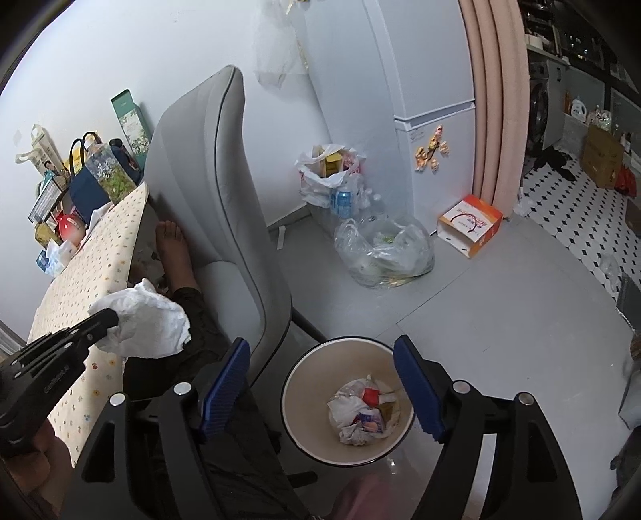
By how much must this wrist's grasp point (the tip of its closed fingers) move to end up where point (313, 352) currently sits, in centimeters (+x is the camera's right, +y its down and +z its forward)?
(-1.5, 11.1, 32.0)

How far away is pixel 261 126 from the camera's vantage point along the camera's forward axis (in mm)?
926

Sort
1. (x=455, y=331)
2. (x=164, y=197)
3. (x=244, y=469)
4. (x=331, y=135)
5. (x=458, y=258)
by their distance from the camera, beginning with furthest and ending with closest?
(x=331, y=135), (x=458, y=258), (x=455, y=331), (x=164, y=197), (x=244, y=469)

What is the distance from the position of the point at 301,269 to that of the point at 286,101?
79.3 centimetres

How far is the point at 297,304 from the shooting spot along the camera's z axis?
102.7cm

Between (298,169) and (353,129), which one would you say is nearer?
(353,129)

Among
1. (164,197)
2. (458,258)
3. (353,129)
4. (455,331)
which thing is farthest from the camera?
(458,258)

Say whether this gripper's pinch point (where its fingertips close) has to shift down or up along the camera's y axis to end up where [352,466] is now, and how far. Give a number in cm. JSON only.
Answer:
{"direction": "down", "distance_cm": 27.0}

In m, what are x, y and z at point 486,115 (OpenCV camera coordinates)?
(0.668, -0.641, 0.664)

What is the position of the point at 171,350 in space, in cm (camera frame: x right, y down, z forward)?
(-12.3, 6.2, 16.9)

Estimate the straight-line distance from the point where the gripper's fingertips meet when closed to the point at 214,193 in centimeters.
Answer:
26.3

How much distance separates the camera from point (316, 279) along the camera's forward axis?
1080 mm

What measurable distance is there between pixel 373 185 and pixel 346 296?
498 millimetres

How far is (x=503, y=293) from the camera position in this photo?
775 millimetres

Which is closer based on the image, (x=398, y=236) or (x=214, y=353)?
(x=214, y=353)

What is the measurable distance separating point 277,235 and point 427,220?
0.772 meters

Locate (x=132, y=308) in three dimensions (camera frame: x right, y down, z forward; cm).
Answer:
(-14.6, 2.7, 14.9)

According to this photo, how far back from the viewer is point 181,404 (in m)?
0.062

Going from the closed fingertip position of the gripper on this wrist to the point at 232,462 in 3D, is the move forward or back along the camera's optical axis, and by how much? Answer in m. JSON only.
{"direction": "forward", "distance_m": 0.093}

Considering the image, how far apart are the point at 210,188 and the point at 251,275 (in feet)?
0.518

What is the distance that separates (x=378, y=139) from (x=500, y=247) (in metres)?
0.720

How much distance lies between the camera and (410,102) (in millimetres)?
560

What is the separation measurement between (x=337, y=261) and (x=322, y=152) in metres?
0.510

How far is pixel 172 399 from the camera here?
63 mm

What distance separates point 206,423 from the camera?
60mm

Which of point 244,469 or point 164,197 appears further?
point 164,197

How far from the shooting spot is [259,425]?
337 millimetres
